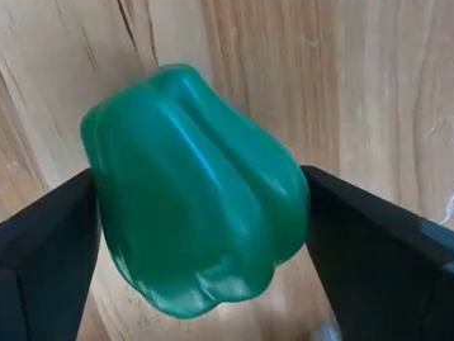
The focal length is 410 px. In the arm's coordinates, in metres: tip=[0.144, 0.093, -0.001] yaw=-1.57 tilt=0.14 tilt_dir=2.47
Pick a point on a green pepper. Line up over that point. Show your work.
Green pepper: pixel (202, 186)
Spot straight below the gripper: (206, 184)
Offset right in the image ≈ -0.002 m
Offset up in the image ≈ 0.015 m
Image right, in the arm's axes = (cos(yaw), sin(yaw)) = (cos(-1.57), sin(-1.57)) = (0.001, -1.000)
Image up, in the arm's axes = (-sin(yaw), cos(yaw)) = (1.000, 0.001)
Move = offset right × image right + offset up × image up = -0.002 × (0.001, -1.000) + 0.015 × (1.000, 0.001) = (0.015, 0.002) m
Goal = tip + move = (0.144, 0.093) + (0.015, 0.002) = (0.159, 0.095) m
Distance to move = √(0.015² + 0.002²) = 0.015 m
Lined up before moving (within 0.02 m)? 0.015 < 0.02, so yes
